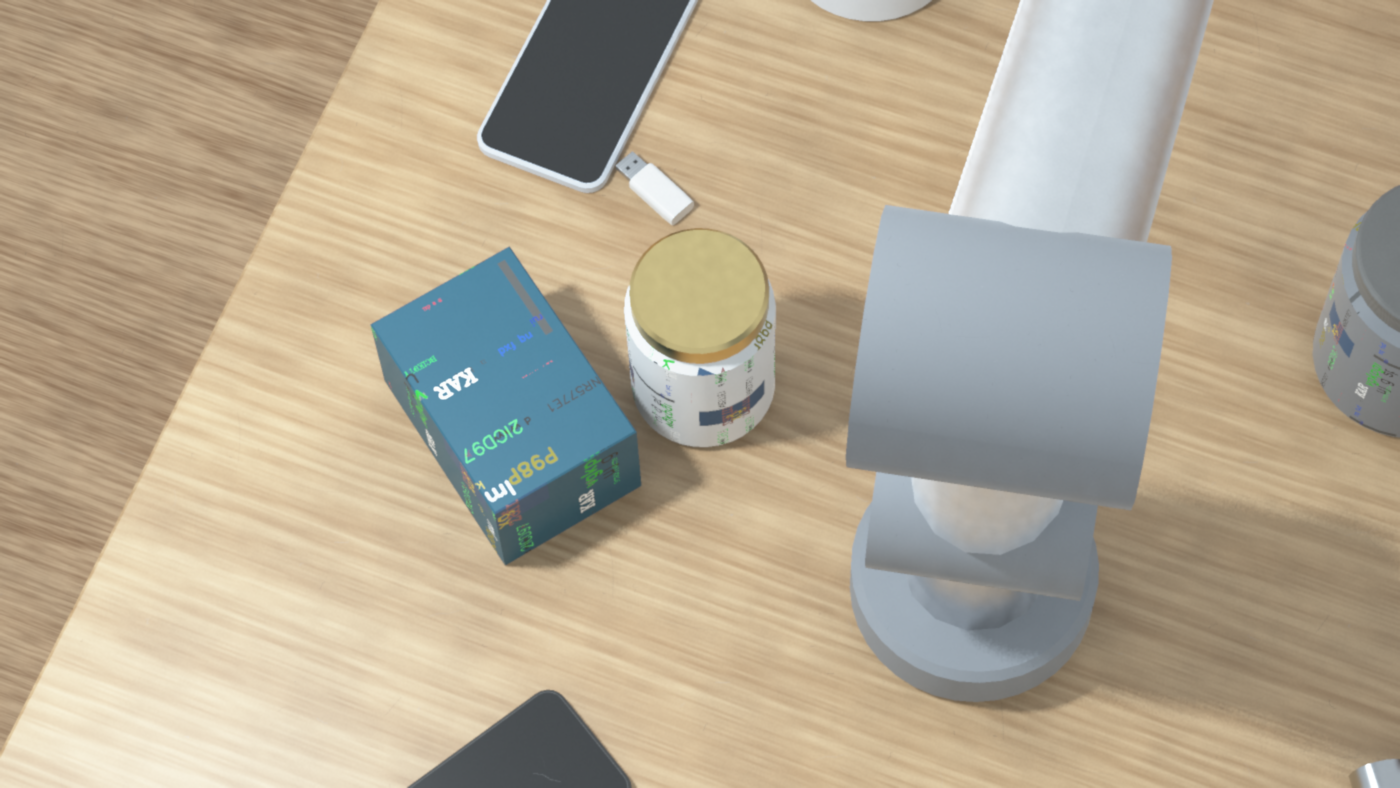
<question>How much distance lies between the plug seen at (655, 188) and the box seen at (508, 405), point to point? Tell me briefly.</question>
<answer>0.6ft or so.</answer>
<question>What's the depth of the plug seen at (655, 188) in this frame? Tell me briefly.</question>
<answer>Somewhere near 5.4ft.</answer>
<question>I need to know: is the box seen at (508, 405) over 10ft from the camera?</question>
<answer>no</answer>
